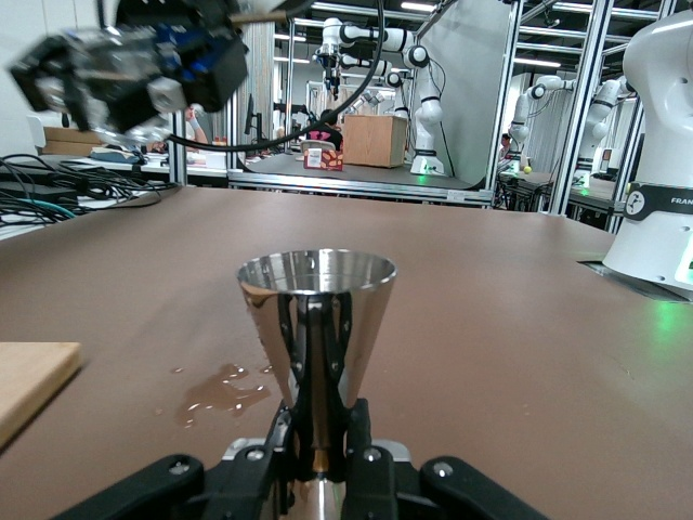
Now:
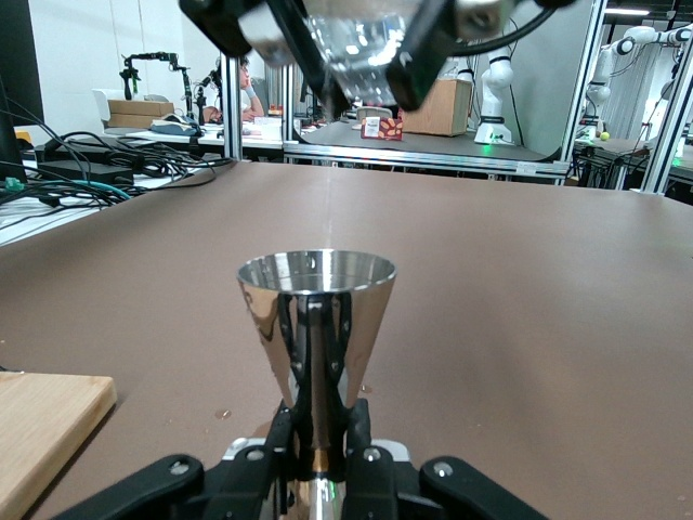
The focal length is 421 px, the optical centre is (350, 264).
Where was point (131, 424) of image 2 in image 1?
[96, 383]
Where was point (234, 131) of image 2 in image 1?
[179, 160]
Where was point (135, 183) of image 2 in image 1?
[80, 203]
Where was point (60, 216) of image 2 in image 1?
[2, 231]
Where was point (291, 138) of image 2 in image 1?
[236, 167]
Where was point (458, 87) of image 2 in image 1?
[394, 122]
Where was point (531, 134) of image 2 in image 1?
[460, 166]
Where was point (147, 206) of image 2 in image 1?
[93, 223]
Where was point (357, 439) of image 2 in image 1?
on the gripper
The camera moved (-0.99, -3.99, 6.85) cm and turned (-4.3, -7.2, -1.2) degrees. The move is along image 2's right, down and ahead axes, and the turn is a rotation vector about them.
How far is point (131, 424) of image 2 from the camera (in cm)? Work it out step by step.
Same point in image 1: (96, 383)
Lens distortion: small
Corrected for the turn = (96, 383) rotated by (4.3, 7.2, 1.2) degrees = (165, 339)
Shift in y = 339 - 424 = -85 px
Pixels from centre = 339 - 264 = 75 px
Depth = (focal length × move down - pixels from centre × move ahead) / shift = (421 × (-3.99) - 75 × 6.85) / (-85) = (-1679.79 - 513.75) / (-85) = -2193.54 / (-85) = 25.8 cm
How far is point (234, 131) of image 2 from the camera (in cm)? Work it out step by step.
Same point in image 1: (179, 160)
Lens distortion: small
Corrected for the turn = (179, 160) rotated by (4.3, 7.2, 1.2) degrees = (237, 128)
Shift in x = 237 - 234 = 3 px, too small to triangulate
Depth ≈ 117.9 cm
